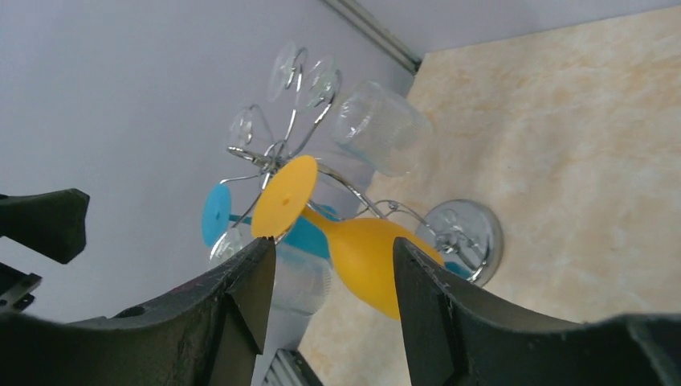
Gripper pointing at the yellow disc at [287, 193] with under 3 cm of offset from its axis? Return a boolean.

false

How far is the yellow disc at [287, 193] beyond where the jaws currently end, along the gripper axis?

3.7 in

